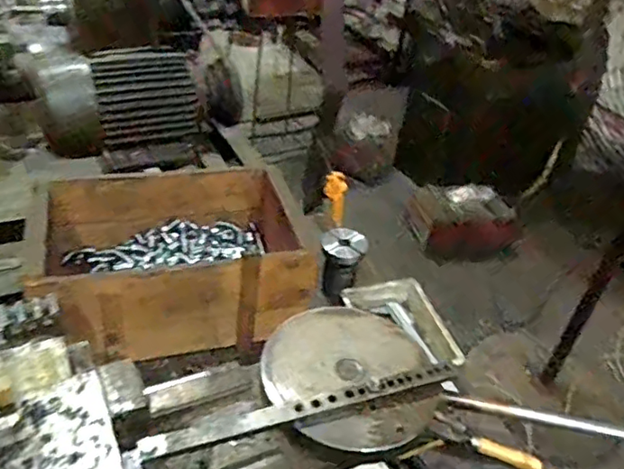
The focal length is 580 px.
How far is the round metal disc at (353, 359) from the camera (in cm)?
62.1
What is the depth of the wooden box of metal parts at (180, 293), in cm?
83.5
